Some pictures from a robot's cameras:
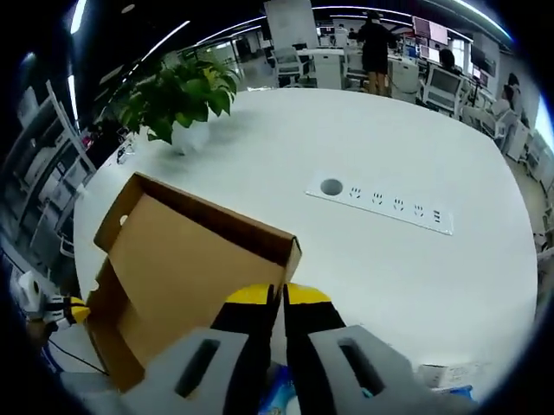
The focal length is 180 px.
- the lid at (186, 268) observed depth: 16.3cm
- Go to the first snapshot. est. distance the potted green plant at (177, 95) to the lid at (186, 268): 42.0cm
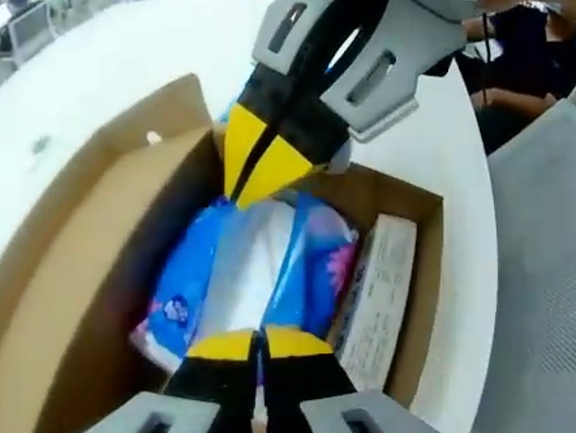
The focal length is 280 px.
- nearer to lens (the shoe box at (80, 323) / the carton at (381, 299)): The shoe box
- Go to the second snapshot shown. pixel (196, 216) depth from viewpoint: 15.8cm
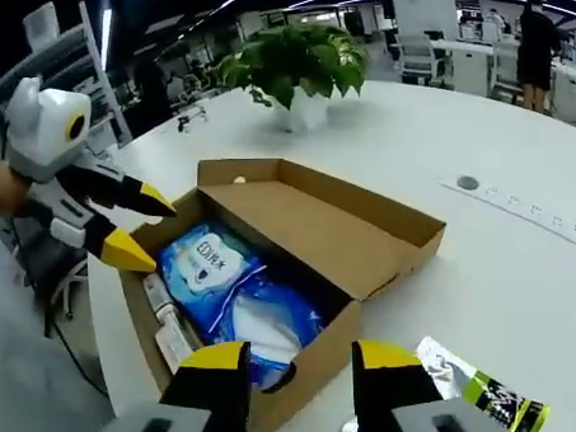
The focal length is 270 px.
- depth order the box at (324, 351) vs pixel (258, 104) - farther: Pixel (258, 104)
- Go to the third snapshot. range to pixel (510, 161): 37.9cm
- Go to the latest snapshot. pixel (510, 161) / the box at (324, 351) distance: 49.9cm
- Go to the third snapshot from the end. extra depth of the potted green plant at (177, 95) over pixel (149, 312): 21.0cm
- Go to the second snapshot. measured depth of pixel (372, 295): 14.1cm
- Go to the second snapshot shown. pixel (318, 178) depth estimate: 17.1cm
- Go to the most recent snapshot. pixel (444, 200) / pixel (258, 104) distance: 94.4cm
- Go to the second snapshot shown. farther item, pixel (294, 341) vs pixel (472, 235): Pixel (472, 235)
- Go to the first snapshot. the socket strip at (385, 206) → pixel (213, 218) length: 27.1cm
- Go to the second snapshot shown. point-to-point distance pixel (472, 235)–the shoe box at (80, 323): 32.4cm
